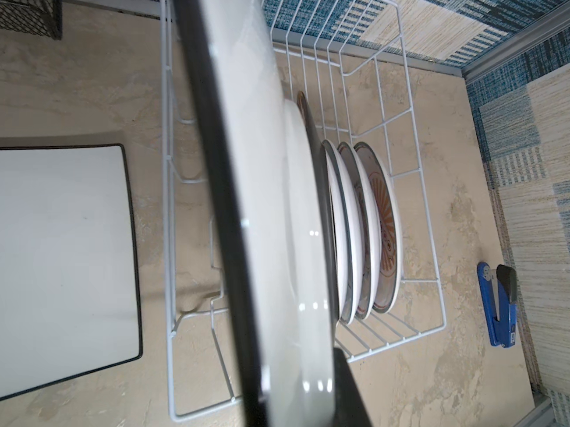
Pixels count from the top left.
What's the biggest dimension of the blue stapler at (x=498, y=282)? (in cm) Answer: Around 14 cm, longest side.
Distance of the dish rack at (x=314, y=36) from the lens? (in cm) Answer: Looks like 53 cm.
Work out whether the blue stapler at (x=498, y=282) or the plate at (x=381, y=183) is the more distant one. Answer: The blue stapler is farther.
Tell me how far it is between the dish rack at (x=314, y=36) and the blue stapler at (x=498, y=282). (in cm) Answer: Roughly 57 cm in a straight line.
